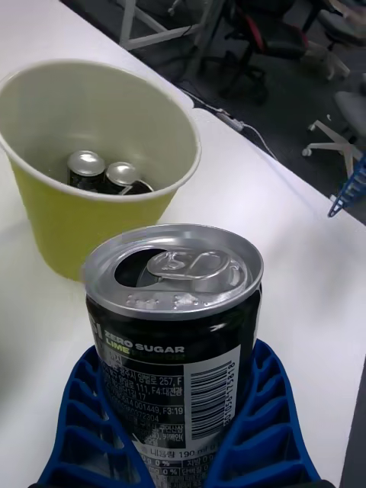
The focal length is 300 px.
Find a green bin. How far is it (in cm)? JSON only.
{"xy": [53, 214], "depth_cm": 29.5}
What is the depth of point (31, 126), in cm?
33.8
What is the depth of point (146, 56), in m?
2.392
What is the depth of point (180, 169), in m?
0.359
